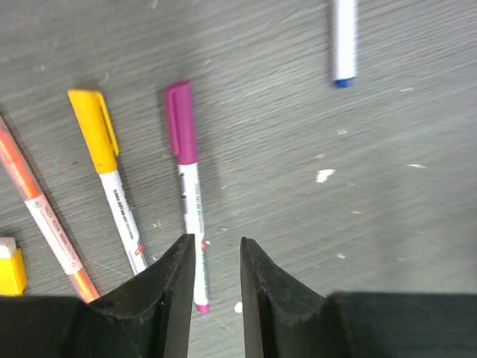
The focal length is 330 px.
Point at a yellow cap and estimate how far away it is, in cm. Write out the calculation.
Pixel: (88, 103)
Edges: (83, 90), (113, 170)
Apparent size = sqrt((113 - 83)^2 + (170 - 90)^2) = 85 px
Physical size ≈ 4.0 cm
Distance from the camera = focal length * physical size / apparent size = 330 * 4.0 / 85 = 15.5 cm
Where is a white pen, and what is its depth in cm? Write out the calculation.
Pixel: (342, 55)
Edges: (332, 44), (356, 44)
Apparent size = 356 - 332 = 24 px
Physical size ≈ 1.2 cm
Distance from the camera = focal length * physical size / apparent size = 330 * 1.2 / 24 = 16.5 cm
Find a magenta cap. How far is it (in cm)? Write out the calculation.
Pixel: (180, 113)
Edges: (177, 82), (184, 164)
Apparent size = sqrt((184 - 177)^2 + (164 - 82)^2) = 82 px
Physical size ≈ 4.1 cm
Distance from the camera = focal length * physical size / apparent size = 330 * 4.1 / 82 = 16.5 cm
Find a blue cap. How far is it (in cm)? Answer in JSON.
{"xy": [342, 84], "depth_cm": 17.7}
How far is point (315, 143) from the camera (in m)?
0.194
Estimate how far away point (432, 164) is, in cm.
21.3
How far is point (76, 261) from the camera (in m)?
0.189
